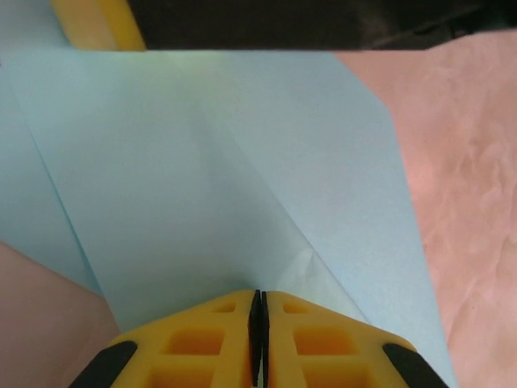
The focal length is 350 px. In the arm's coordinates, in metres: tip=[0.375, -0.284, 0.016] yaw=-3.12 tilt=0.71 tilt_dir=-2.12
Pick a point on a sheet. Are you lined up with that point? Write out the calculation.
Sheet: at (200, 169)
Spot straight below the gripper: (255, 306)
Offset right in the image ≈ -0.016 m
Offset up in the image ≈ 0.037 m
Image right, in the arm's axes = (cos(yaw), sin(yaw)) = (cos(-3.12), sin(-3.12)) = (-1.000, -0.022)
Image up, in the arm's axes = (-sin(yaw), cos(yaw)) = (0.022, -1.000)
Move = offset right × image right + offset up × image up = -0.016 × (-1.000, -0.022) + 0.037 × (0.022, -1.000) = (0.017, -0.037) m
Target = tip + move = (0.375, -0.284) + (0.017, -0.037) = (0.392, -0.321) m
Length of the move = √(0.017² + (-0.037)²) = 0.041 m
Lined up (within 0.02 m)? 0.041 ≥ 0.02, so no
